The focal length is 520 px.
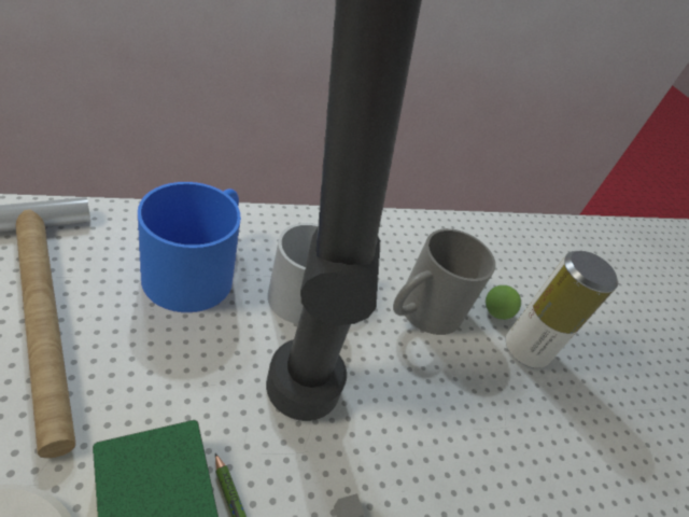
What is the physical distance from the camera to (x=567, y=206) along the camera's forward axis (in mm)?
1299

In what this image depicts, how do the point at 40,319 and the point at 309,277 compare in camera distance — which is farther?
the point at 40,319

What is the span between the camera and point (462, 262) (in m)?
0.575

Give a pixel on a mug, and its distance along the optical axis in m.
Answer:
(443,288), 0.514 m

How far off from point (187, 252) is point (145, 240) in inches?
1.60

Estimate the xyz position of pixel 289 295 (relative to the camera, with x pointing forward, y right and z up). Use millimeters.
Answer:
(501, -54, -36)

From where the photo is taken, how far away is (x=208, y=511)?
13.72 inches

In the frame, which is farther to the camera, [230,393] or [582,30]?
[582,30]

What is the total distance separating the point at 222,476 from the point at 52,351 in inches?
6.73

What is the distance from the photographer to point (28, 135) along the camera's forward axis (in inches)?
33.64

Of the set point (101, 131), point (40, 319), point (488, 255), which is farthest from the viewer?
point (101, 131)

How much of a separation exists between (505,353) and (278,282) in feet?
0.855

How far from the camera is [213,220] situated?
0.531m

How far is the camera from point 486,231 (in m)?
0.718

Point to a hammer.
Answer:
[44, 317]

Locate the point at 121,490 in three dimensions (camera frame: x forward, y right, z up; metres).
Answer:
(0.345, -0.149, -0.155)

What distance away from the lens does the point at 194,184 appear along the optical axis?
504mm

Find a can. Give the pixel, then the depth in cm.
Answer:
[561, 308], 49.5 cm

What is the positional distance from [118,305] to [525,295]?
0.464 metres

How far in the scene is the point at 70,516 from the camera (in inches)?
13.75
